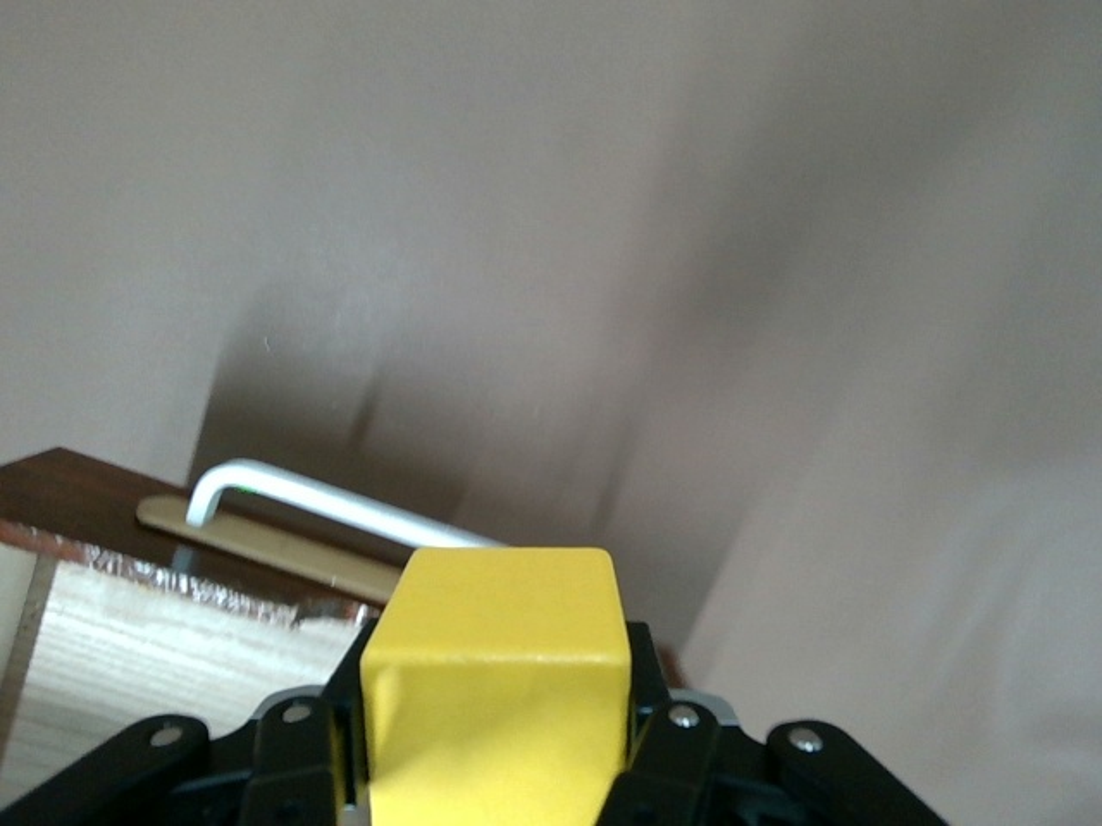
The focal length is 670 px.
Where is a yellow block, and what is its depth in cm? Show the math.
Location: (495, 666)
Opposite edges: (364, 687), (629, 687)
Span in the image = 629 - 364 = 265 px
Actual span ≈ 5.2 cm
Distance = focal length * actual span / span in the image = 670 * 5.2 / 265 = 13.1 cm
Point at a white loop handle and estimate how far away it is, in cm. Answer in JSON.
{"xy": [391, 523], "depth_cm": 29.9}
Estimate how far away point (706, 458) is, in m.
0.46
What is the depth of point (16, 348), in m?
0.42
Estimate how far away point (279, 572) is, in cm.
28.5
